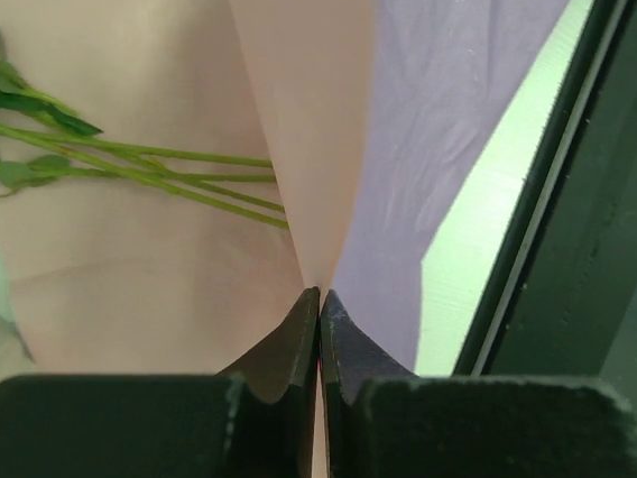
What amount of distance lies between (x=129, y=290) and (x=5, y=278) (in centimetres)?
7.5

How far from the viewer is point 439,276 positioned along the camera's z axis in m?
0.364

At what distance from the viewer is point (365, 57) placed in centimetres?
31.1

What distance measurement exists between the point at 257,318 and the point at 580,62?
0.331 m

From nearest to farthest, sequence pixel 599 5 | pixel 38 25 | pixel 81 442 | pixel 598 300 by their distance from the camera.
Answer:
pixel 81 442, pixel 38 25, pixel 599 5, pixel 598 300

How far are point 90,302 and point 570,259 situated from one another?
39.6cm

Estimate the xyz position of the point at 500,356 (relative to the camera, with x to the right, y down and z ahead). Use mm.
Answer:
(168, 108, 398)

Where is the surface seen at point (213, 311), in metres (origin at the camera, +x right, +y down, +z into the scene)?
(-0.076, 0.053, 0.320)

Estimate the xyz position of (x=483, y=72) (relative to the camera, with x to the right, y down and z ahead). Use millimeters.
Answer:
(126, -126, 333)

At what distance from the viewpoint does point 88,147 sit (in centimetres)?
27.2

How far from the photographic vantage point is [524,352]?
0.404m

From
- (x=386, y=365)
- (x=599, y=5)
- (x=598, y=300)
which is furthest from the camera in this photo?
(x=598, y=300)

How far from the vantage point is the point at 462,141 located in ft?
1.115

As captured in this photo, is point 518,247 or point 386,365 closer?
point 386,365

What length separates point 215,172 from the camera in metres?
0.298

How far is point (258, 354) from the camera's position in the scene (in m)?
0.089

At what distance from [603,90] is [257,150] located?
0.296 m

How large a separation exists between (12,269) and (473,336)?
35.7 centimetres

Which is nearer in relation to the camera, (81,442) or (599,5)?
(81,442)

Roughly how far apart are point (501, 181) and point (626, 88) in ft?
0.453

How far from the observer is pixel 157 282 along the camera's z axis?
306 mm

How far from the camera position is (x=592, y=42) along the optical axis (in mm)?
355

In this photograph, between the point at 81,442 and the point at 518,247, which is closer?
the point at 81,442
